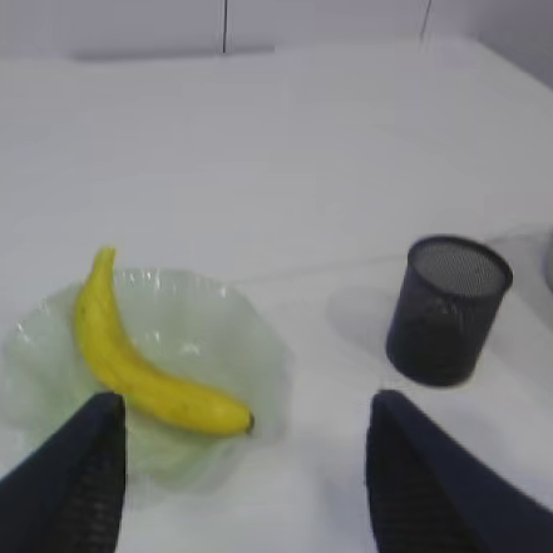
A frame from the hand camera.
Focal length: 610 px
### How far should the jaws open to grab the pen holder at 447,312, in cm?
My estimate is 7.7 centimeters.

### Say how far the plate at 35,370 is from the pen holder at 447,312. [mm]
328 millimeters or so.

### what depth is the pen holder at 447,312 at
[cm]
Approximately 49.2 centimeters.

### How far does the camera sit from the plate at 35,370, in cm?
I'd say 48.4 centimeters.

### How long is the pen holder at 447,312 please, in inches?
About 5.1 inches, I think.

